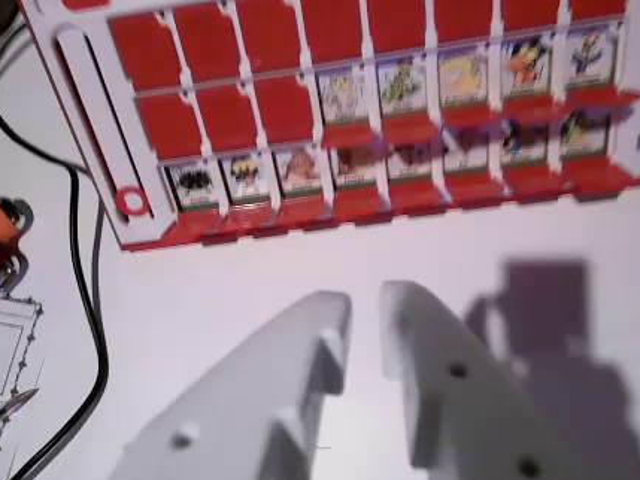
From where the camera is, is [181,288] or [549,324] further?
[181,288]

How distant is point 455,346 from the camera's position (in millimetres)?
80

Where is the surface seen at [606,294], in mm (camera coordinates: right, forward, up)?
(154, 279, -29)

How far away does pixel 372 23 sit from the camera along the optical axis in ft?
0.837

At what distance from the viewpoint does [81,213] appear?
0.339 meters

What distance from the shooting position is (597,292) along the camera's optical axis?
11.03 inches

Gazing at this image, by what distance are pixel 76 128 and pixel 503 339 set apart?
25.9cm

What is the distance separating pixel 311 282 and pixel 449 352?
226 mm

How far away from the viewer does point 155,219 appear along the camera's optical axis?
30.8 centimetres

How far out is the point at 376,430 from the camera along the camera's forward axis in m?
0.276

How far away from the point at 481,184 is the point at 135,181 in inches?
7.77

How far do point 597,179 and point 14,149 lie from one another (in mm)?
374

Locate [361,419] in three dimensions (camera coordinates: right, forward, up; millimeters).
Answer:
(23, 279, -98)

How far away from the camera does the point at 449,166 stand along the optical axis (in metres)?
0.293

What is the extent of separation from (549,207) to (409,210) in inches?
3.12

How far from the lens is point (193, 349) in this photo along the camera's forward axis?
0.994ft

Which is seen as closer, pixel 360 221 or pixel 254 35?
pixel 254 35

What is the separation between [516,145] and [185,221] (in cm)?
19.3

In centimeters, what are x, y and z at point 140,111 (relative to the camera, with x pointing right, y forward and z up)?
(-9.6, 27.8, 6.9)

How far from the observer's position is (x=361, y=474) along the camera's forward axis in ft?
0.890
